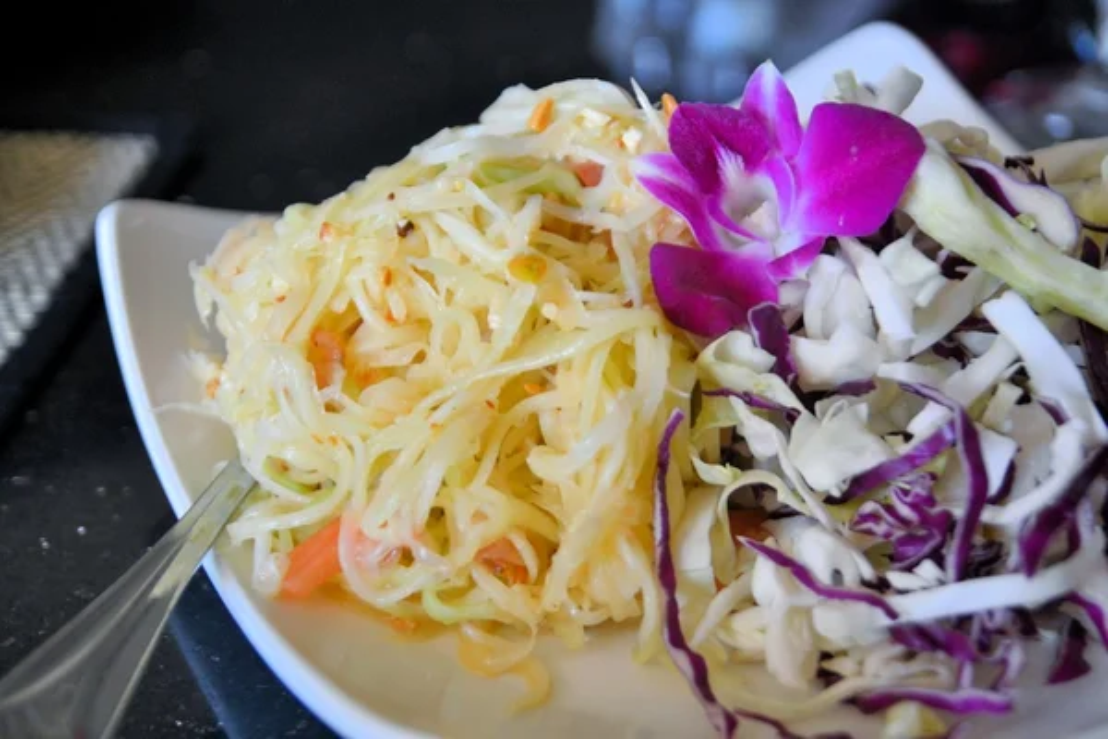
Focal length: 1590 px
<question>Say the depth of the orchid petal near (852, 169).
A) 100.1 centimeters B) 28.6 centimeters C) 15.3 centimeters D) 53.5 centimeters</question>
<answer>B) 28.6 centimeters</answer>
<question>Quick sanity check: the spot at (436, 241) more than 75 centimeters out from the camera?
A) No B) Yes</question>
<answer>A) No</answer>
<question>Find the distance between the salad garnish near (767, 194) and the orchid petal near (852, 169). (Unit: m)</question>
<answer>0.020 meters</answer>
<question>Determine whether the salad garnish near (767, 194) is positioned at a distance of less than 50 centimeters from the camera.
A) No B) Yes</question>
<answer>B) Yes</answer>
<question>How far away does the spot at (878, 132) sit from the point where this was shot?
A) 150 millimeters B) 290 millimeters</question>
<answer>B) 290 millimeters</answer>
